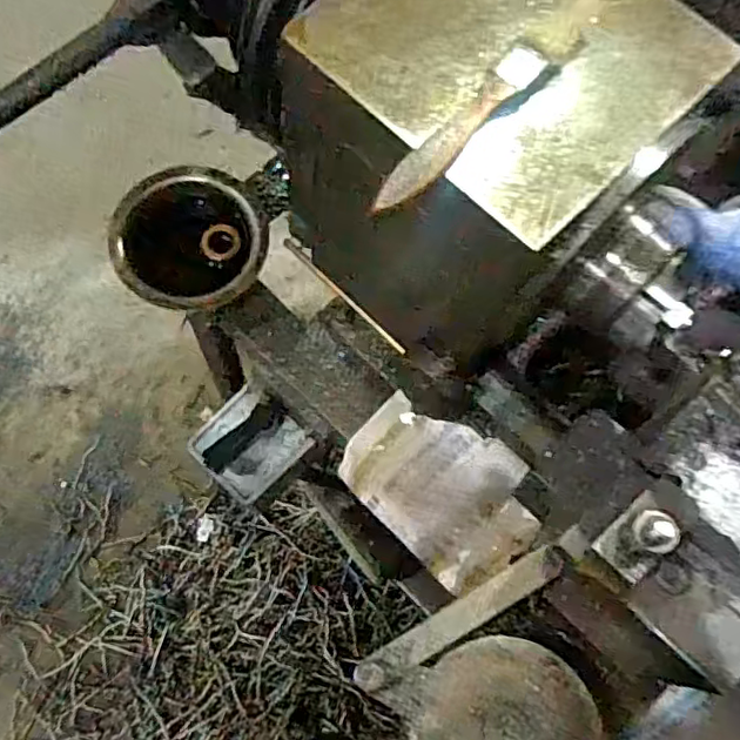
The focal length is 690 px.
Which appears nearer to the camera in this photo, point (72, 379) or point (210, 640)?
point (210, 640)

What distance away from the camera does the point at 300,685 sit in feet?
3.621

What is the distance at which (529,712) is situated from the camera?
1.237 feet

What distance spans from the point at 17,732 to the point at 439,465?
3.344 ft

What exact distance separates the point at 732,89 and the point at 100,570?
1.152 m

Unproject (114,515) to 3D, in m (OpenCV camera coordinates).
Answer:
(-0.487, 0.277, 1.241)

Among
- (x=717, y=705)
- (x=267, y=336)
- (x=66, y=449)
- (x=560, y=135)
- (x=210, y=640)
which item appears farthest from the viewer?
(x=66, y=449)

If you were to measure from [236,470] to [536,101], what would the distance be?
407mm

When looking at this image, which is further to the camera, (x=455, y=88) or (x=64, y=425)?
(x=64, y=425)

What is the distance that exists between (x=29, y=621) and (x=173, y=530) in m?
0.313

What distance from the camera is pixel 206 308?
1.894 ft

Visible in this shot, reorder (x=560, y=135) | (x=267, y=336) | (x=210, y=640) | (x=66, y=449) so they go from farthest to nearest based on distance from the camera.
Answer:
(x=66, y=449) → (x=210, y=640) → (x=267, y=336) → (x=560, y=135)

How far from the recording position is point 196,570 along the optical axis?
1.184 metres

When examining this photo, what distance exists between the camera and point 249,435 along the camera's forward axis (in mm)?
635

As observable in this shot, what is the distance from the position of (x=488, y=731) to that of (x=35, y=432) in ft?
3.915

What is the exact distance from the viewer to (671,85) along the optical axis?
36.8 centimetres

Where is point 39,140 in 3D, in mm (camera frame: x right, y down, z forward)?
(-705, -479, 1457)

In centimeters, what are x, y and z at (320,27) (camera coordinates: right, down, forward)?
(-2.7, -16.7, 36.4)

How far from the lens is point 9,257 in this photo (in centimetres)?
144.0

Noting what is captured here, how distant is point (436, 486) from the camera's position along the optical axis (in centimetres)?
58.0

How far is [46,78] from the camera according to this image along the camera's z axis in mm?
442

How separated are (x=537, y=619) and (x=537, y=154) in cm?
26.1

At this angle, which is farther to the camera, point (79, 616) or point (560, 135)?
point (79, 616)
